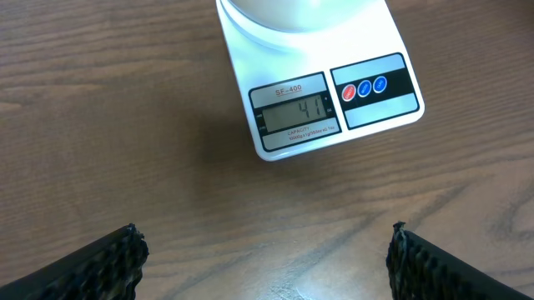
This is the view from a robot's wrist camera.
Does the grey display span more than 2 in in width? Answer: no
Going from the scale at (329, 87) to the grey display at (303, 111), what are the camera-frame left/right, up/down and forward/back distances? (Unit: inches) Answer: 0.9 in left, then 0.8 in down, then 0.1 in back
